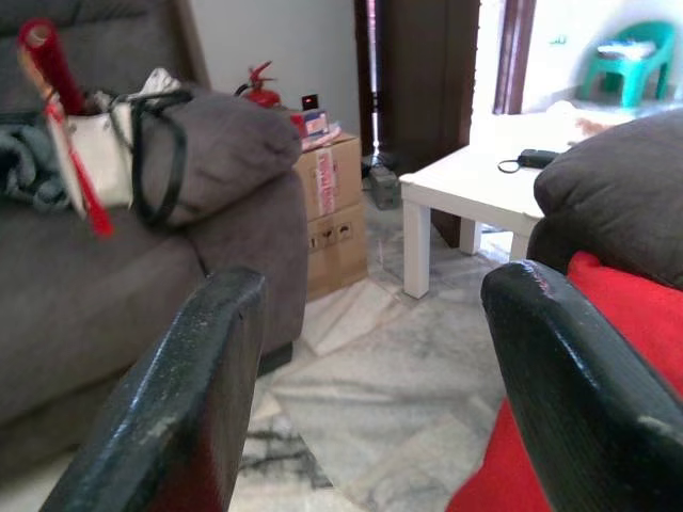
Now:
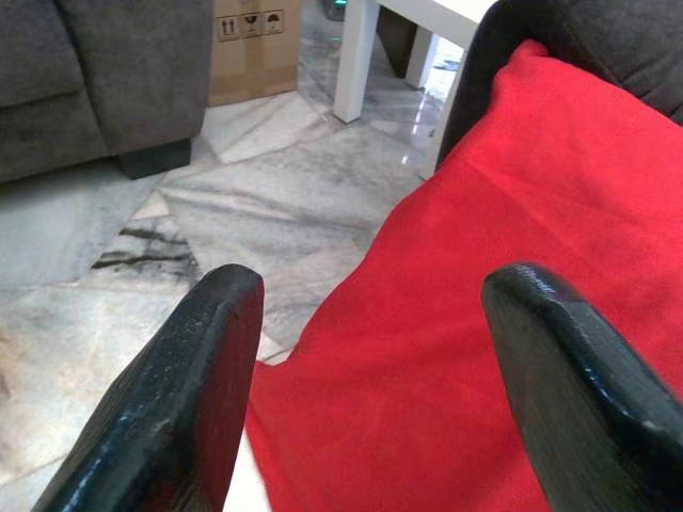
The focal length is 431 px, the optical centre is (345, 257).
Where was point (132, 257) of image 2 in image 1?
[256, 460]
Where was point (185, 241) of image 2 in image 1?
[299, 437]
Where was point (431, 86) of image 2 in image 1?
[484, 250]
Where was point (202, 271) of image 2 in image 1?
[319, 466]
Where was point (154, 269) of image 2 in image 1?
[277, 469]
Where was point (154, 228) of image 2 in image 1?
[271, 428]
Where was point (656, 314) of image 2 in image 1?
out of view
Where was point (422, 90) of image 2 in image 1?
[477, 255]
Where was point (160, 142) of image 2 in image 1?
[269, 349]
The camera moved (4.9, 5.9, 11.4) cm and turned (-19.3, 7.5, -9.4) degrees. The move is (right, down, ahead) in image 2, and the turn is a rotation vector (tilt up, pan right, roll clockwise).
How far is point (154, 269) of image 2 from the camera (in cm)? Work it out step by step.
In image 1: (277, 469)
Lens distortion: small
Without the rotation = (277, 469) rotated by (19.3, -7.5, 9.4) degrees = (206, 296)
Parallax in x = 206 − 154 = 52 px
Pixels from centre = 206 − 345 = -139 px
Depth = (focal length × move right − pixels from centre × move ahead) ÷ parallax = (431 × 4.9 − (-139) × 11.4) ÷ 52 = (2111.9 − (-1584.6)) ÷ 52 = 3696.5 ÷ 52 = 71.1 cm
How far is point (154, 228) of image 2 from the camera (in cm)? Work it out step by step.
In image 1: (271, 428)
Lens distortion: small
Without the rotation = (271, 428) rotated by (19.3, -7.5, 9.4) degrees = (203, 260)
Parallax in x = 203 − 154 = 49 px
Pixels from centre = 203 − 345 = -142 px
Depth = (focal length × move right − pixels from centre × move ahead) ÷ parallax = (431 × 4.9 − (-142) × 11.4) ÷ 49 = (2111.9 − (-1618.8)) ÷ 49 = 3730.7 ÷ 49 = 76.1 cm
